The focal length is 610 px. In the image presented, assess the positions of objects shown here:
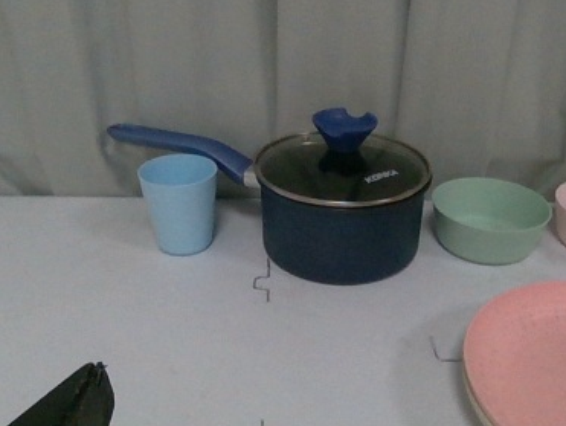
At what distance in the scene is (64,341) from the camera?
50.4 cm

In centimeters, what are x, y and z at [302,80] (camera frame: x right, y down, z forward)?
(2.0, -13.5, 62.7)

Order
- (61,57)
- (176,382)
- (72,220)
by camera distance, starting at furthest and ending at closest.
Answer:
(72,220), (61,57), (176,382)

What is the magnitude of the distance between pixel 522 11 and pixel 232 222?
1.191 feet

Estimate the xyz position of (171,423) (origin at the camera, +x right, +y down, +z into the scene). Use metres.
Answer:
(-0.078, 0.148, 0.423)

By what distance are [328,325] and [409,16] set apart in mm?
305

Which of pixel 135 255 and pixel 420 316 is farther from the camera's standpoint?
pixel 135 255

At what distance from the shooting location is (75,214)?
692mm

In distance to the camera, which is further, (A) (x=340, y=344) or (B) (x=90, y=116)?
(B) (x=90, y=116)

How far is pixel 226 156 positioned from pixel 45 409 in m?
0.553

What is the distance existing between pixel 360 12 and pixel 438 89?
0.367ft

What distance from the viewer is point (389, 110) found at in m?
0.650

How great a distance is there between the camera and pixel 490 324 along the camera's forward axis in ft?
1.529

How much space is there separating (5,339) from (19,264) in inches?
4.54

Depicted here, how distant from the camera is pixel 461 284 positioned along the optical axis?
57.1 cm

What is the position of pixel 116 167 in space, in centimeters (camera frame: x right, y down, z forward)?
(-18.9, -5.2, 69.8)

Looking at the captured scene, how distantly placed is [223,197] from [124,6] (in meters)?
0.236

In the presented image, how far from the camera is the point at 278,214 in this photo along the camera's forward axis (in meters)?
0.564

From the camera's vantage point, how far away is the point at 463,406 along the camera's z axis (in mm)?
432

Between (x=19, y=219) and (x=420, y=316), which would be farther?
(x=19, y=219)

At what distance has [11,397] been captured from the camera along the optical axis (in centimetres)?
44.8

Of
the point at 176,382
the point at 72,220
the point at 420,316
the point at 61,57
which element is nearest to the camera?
the point at 176,382

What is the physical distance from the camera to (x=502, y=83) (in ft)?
2.033
